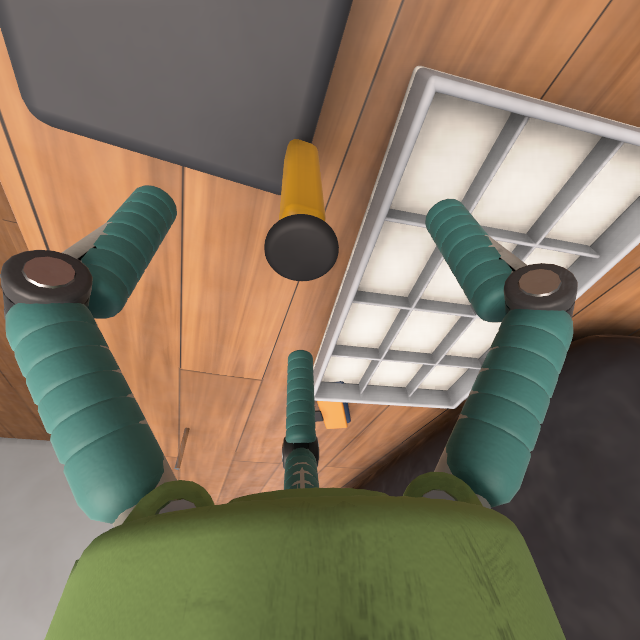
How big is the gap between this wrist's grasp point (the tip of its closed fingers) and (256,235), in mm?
207

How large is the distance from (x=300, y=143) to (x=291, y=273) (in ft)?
0.302

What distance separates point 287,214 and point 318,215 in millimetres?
12

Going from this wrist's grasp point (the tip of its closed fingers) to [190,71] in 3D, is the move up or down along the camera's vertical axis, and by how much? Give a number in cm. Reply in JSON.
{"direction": "up", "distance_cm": 10.0}

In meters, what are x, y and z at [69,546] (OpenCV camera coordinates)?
(-1.707, 1.543, 2.080)

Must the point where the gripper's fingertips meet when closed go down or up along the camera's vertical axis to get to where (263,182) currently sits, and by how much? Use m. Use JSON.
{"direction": "up", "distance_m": 0.065}

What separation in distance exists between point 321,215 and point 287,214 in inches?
0.53

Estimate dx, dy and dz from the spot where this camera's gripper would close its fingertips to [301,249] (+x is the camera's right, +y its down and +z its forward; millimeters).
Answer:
(0, -6, -17)

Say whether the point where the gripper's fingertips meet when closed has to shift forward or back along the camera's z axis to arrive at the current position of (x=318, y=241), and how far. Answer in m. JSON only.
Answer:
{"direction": "back", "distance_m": 0.019}

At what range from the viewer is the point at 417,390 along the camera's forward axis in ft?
1.763

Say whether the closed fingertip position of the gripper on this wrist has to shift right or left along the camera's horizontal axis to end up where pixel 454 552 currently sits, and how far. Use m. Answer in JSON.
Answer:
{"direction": "right", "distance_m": 0.023}

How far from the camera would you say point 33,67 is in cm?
14.3

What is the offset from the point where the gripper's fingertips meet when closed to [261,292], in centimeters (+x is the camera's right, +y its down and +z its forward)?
(-6.4, -1.4, 24.5)

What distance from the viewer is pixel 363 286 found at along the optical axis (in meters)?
0.362

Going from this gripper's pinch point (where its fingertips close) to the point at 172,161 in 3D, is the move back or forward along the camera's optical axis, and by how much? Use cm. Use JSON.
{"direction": "forward", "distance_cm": 5.2}

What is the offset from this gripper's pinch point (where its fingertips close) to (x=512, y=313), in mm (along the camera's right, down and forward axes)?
(52, 18, -57)

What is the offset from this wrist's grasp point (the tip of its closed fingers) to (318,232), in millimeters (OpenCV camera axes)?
(7, -11, -22)

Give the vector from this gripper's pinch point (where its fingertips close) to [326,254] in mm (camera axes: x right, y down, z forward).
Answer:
(10, -5, -15)

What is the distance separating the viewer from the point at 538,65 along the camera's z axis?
0.732 feet

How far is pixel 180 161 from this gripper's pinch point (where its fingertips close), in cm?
11.5
